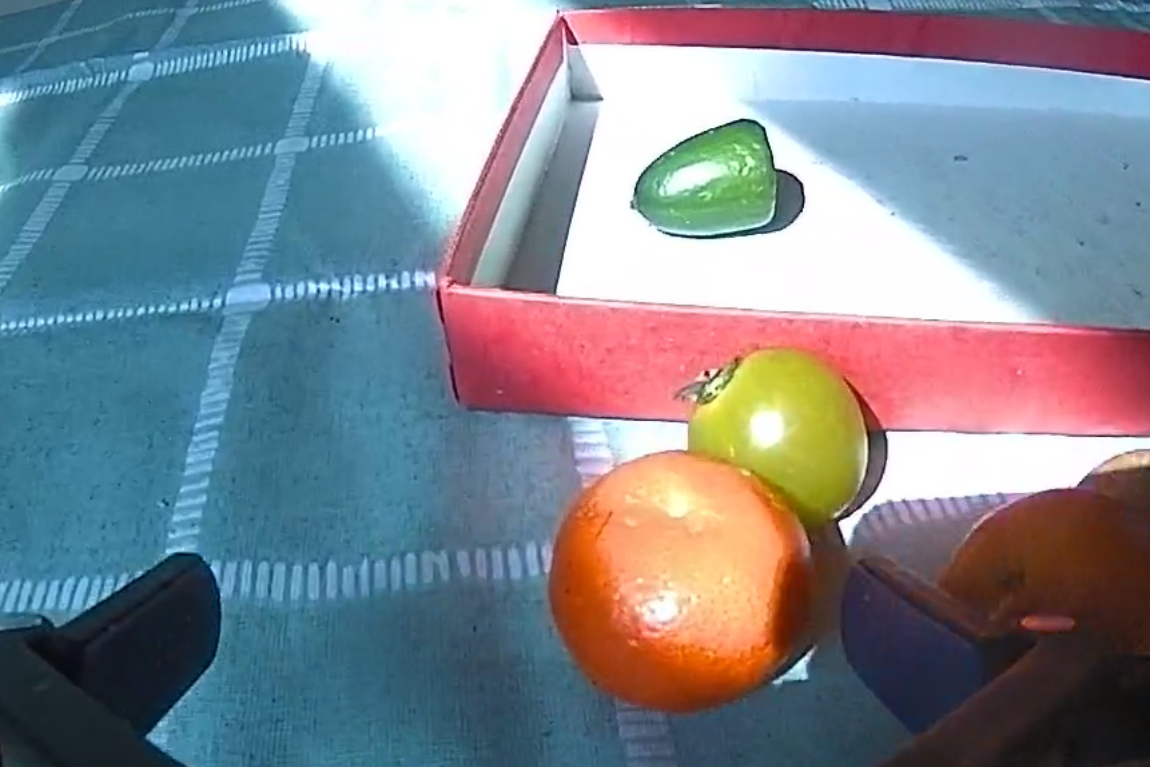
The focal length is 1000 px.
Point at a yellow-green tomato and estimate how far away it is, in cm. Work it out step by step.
Position in the image: (776, 413)
Endpoints: (711, 375), (863, 476)
Size in pixels = sqrt((863 - 711)^2 + (476 - 375)^2) = 182 px
Physical size: about 3.5 cm
Depth = focal length * physical size / size in pixels = 1000 * 3.5 / 182 = 19.2 cm
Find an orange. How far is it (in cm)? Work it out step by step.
Position in the image: (680, 564)
Endpoints: (549, 581), (812, 581)
Size in pixels = 812 - 549 = 263 px
Physical size: about 4.2 cm
Depth = focal length * physical size / size in pixels = 1000 * 4.2 / 263 = 16.0 cm
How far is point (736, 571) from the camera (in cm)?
14.6
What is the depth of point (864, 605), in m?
0.126
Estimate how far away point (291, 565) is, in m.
0.193
